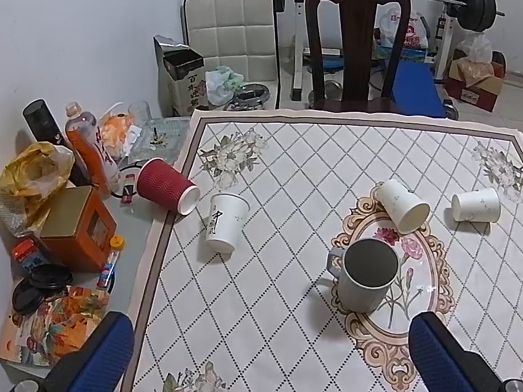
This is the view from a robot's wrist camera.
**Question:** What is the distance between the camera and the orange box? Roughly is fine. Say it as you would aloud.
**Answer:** Five hundred thirty-five millimetres.

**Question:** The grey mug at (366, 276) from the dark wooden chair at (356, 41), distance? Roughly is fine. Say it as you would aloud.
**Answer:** One thousand one hundred six millimetres.

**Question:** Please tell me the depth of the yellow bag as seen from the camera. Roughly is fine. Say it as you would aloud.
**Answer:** Five hundred sixty millimetres.

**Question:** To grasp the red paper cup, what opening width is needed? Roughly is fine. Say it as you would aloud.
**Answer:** Seventy-six millimetres.

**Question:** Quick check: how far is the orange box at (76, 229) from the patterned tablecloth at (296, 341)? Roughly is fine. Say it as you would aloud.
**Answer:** Four hundred three millimetres.

